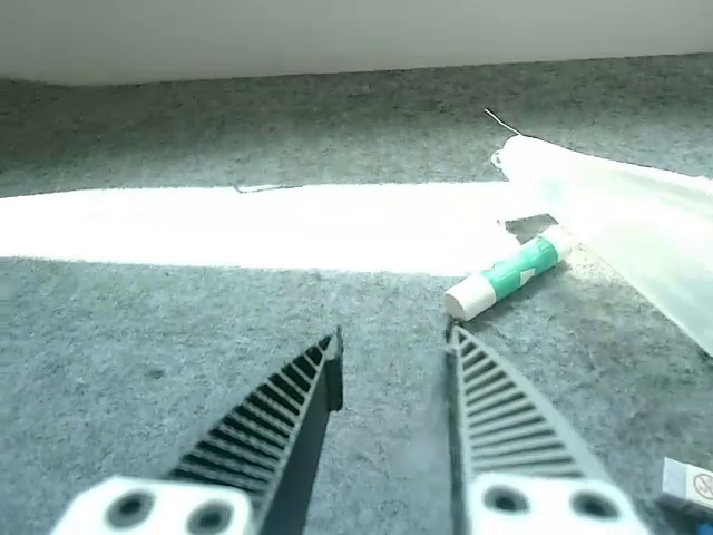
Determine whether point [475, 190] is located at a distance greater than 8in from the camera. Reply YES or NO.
YES

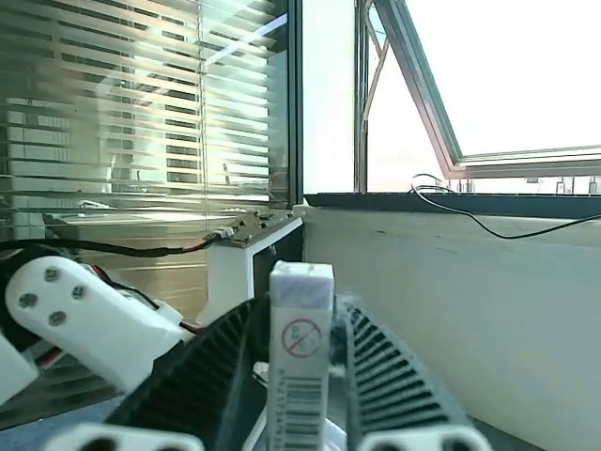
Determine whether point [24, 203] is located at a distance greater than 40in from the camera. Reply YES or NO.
NO

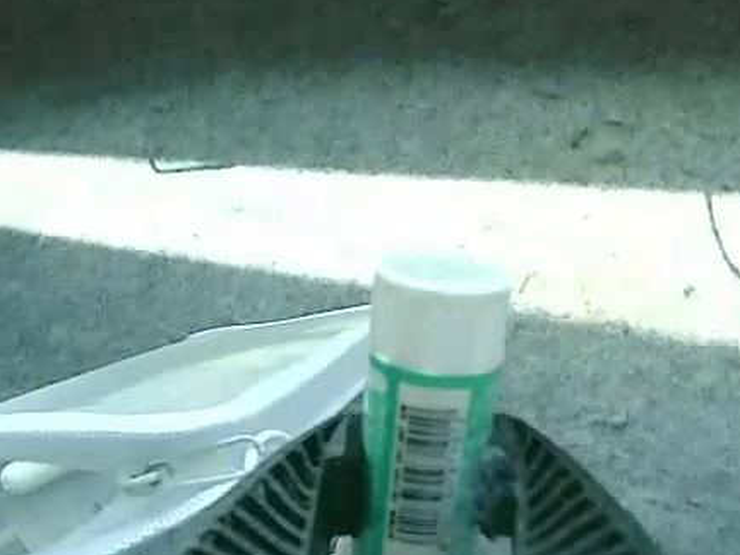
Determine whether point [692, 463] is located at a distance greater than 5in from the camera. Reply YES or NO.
YES

